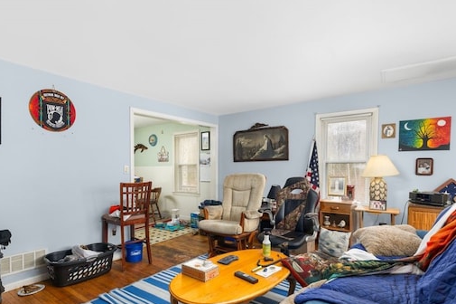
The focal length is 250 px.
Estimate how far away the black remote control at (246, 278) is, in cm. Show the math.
Edges: (234, 272), (257, 282)
True size across the line of sight: about 18.4 cm
Size in pixels = sqrt((257 - 234)^2 + (282 - 272)^2) = 25 px
Depth = focal length * true size / size in pixels = 250 * 18.4 / 25 = 184.0 cm
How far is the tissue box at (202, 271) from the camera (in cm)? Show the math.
Edges: (181, 267), (219, 272)
True size across the line of sight: about 28.8 cm
Size in pixels = sqrt((219 - 181)^2 + (272 - 267)^2) = 38 px
Depth = focal length * true size / size in pixels = 250 * 28.8 / 38 = 189.5 cm
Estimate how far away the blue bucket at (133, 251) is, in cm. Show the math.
Edges: (134, 241), (134, 263)
True size across the line of sight: about 29.1 cm
Size in pixels = 263 - 241 = 22 px
Depth = focal length * true size / size in pixels = 250 * 29.1 / 22 = 330.7 cm
